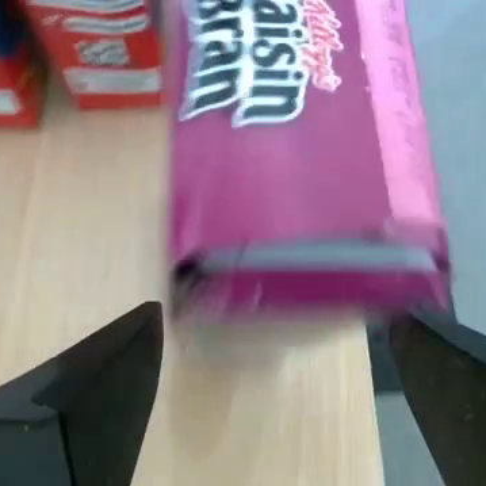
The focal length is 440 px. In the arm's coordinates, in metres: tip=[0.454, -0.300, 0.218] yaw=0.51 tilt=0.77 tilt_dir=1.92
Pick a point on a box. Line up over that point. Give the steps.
Box: at (306, 129)
Going straight down, the gripper lands at: (278, 319)
Error right in the picture ≈ -0.010 m (as if seen from straight overhead; perspective puts the point's pixel right of the landing spot)
Error up in the picture ≈ 0.013 m
Picture right, in the arm's axes = (cos(yaw), sin(yaw)) = (cos(0.51), sin(0.51)) = (0.873, 0.488)
Picture up, in the arm's axes = (-sin(yaw), cos(yaw)) = (-0.488, 0.873)
Move = error right × picture right + error up × picture up = -0.010 × (0.873, 0.488) + 0.013 × (-0.488, 0.873) = (-0.015, 0.006) m
Target = tip + move = (0.454, -0.300) + (-0.015, 0.006) = (0.439, -0.294) m
Distance to move = √((-0.015)² + 0.006²) = 0.016 m
Lined up before the move (within 0.02 m)? 0.016 < 0.02, so yes
